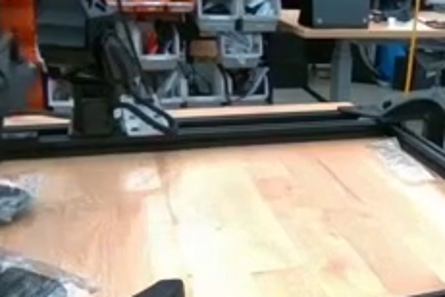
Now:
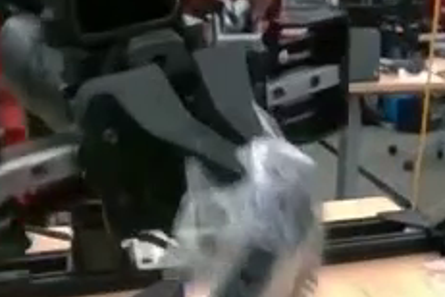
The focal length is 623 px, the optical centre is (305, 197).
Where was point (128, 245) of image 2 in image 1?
[119, 115]
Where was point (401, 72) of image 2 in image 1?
[391, 21]
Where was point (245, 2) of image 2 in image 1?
out of view
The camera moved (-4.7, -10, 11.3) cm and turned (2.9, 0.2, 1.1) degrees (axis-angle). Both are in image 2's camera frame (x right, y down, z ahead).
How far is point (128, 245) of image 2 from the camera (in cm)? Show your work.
Same point in image 1: (119, 115)
Lens distortion: small
With the camera's turn undone = (119, 115) rotated by (-2.9, -0.2, -1.1) degrees = (116, 150)
Parallax in y = 150 - 245 = -95 px
Pixels from centre = 150 - 197 = -47 px
Depth = (focal length * move down - pixels from centre * move ahead) / parallax = (623 * (-10) - (-47) * 11.3) / (-95) = (-6230 - (-531.1)) / (-95) = -5698.9 / (-95) = 60.0 cm
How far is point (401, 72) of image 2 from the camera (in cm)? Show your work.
Same point in image 1: (391, 21)
Lens distortion: small
With the camera's turn undone = (391, 21) rotated by (-2.9, -0.2, -1.1) degrees = (385, 53)
Parallax in y = 53 - 72 = -19 px
Pixels from centre = 53 - 197 = -144 px
Depth = (focal length * move down - pixels from centre * move ahead) / parallax = (623 * (-10) - (-144) * 11.3) / (-19) = (-6230 - (-1627.2)) / (-19) = -4602.8 / (-19) = 242.3 cm
